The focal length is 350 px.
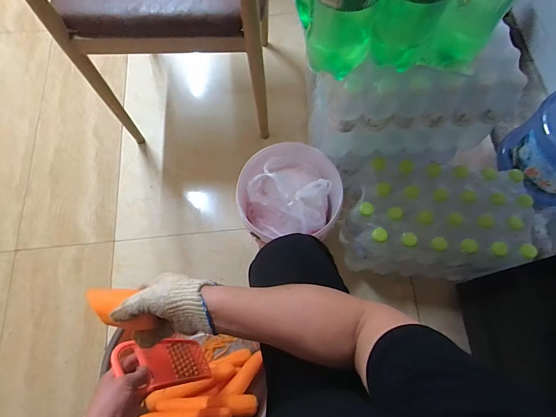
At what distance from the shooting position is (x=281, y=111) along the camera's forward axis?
1.327m

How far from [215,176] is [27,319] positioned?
1.982 ft

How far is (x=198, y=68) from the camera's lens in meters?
1.180

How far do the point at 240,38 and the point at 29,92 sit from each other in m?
0.835

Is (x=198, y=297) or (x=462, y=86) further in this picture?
(x=462, y=86)

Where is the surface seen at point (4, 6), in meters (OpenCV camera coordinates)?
(-0.975, -0.721, 1.276)

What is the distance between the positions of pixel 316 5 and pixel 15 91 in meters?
1.121

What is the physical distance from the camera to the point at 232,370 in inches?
32.30

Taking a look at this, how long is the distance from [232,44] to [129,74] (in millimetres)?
599

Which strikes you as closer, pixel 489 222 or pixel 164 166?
pixel 489 222

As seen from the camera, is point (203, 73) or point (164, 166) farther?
point (203, 73)

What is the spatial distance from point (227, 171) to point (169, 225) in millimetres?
226

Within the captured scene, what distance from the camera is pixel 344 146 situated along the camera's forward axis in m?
0.779

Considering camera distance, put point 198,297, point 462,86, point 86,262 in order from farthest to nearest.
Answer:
point 86,262 > point 462,86 > point 198,297

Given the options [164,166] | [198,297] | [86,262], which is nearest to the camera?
[198,297]

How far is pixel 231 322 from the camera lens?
42.6cm

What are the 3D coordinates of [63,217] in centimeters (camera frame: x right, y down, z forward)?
(-60.6, 2.4, 100.3)

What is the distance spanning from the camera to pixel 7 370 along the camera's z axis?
2.850ft

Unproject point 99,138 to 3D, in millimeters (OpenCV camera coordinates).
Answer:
(-548, -215, 1086)

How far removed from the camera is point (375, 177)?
803 millimetres

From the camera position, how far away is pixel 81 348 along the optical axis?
897mm

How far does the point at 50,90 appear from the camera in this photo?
3.756 feet

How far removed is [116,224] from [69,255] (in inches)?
5.58
